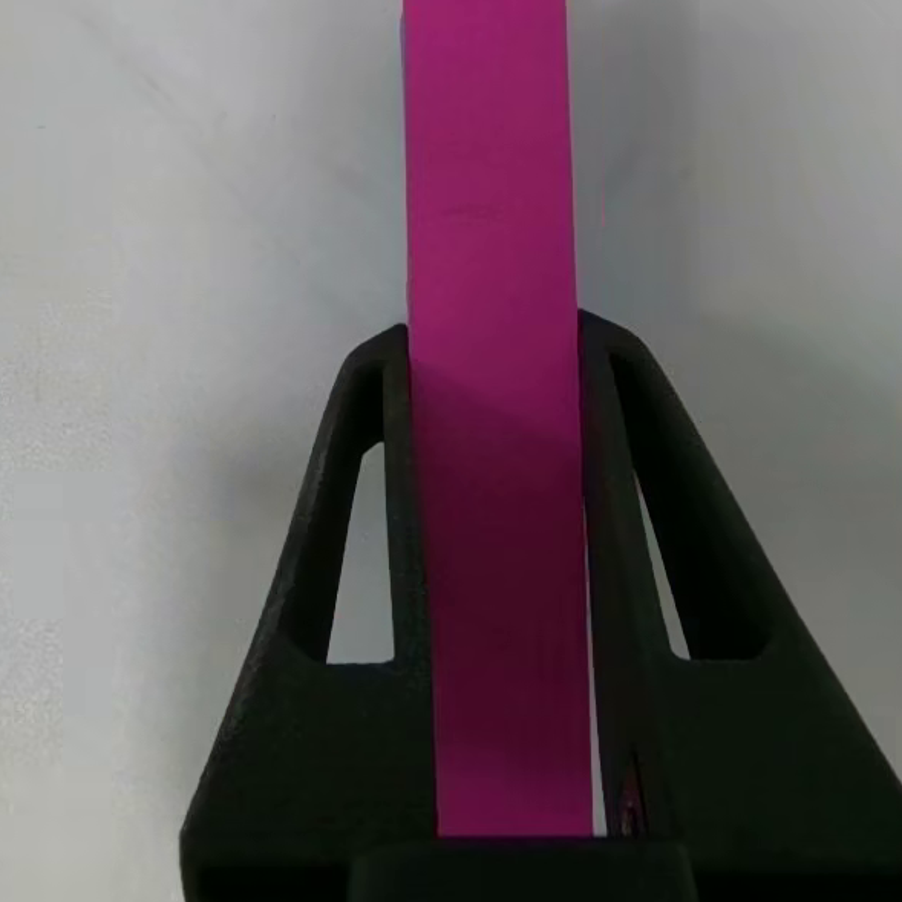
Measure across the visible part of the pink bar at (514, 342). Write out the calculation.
Real size: about 1.9 cm
Endpoints: (411, 346), (576, 341)
Apparent size = sqrt((576 - 411)^2 + (346 - 341)^2) = 165 px
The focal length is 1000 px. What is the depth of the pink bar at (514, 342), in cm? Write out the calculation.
Depth = focal length * real size / apparent size = 1000 * 1.9 / 165 = 11.5 cm
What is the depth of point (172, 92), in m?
0.15
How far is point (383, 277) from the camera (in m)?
0.14
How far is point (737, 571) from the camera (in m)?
0.09
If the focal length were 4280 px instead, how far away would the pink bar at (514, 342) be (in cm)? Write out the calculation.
Depth = focal length * real size / apparent size = 4280 * 1.9 / 165 = 49.3 cm
